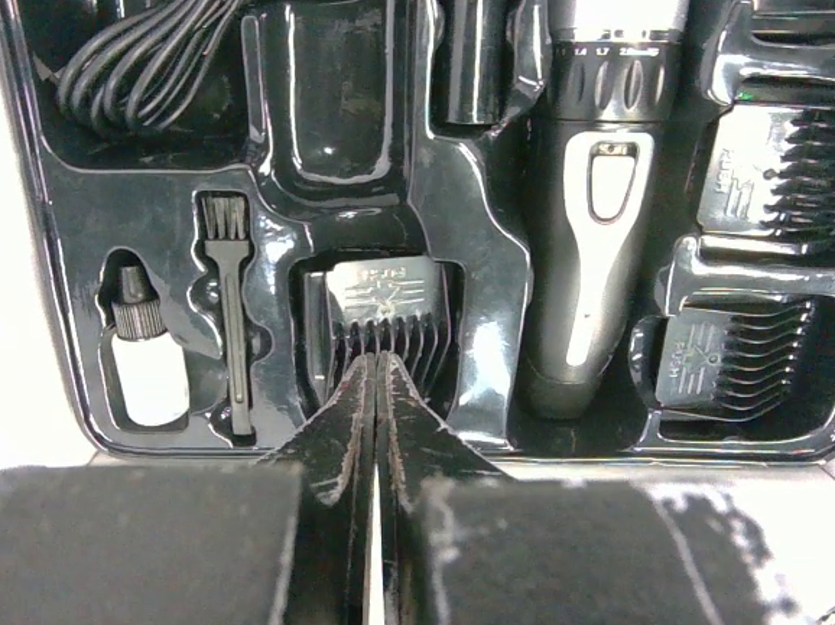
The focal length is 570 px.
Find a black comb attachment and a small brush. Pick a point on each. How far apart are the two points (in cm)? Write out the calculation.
Black comb attachment: at (803, 211), depth: about 16.4 cm
Small brush: at (223, 211), depth: about 16.2 cm
Difference in the image plane: about 16.9 cm
Depth difference = 16.4 - 16.2 = 0.2 cm
Straight-line distance = sqrt(difference in the image plane^2 + depth difference^2) = sqrt(16.9^2 + 0.2^2) = 16.9 cm
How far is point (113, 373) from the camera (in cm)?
17.8
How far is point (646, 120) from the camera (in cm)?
15.3
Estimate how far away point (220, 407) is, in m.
0.185
